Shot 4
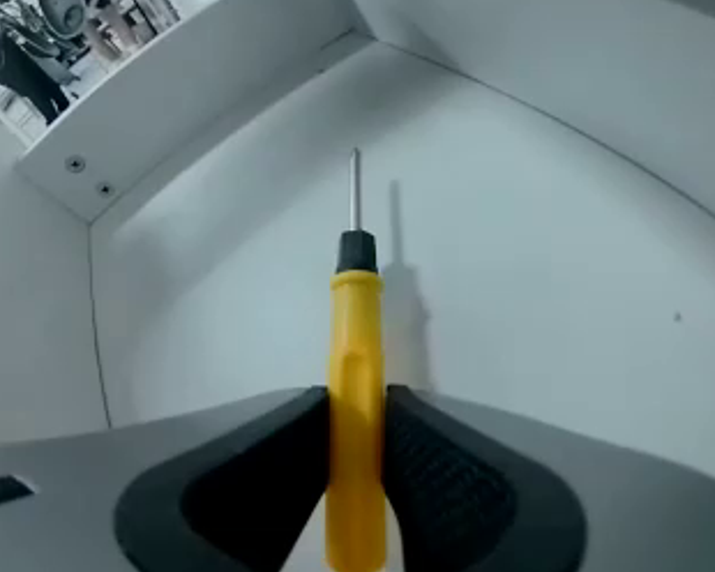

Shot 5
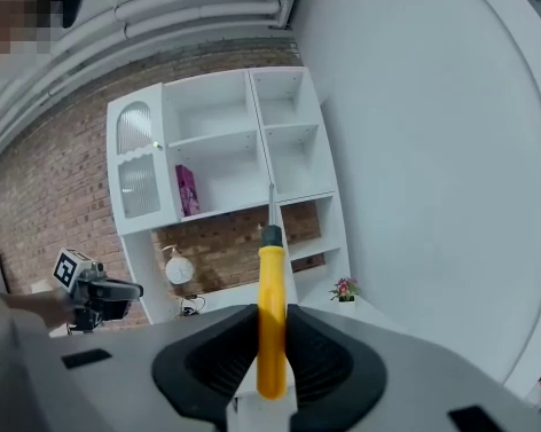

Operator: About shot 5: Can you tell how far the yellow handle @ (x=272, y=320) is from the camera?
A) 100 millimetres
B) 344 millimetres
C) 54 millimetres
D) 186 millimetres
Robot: A)
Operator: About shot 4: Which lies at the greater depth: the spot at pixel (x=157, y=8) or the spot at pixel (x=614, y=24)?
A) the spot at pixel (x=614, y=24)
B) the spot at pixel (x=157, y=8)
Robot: B)
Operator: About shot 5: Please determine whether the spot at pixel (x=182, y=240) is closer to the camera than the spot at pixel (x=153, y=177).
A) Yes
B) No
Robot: B)
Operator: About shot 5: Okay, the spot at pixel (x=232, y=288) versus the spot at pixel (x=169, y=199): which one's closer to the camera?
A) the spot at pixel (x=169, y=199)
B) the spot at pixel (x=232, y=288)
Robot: A)
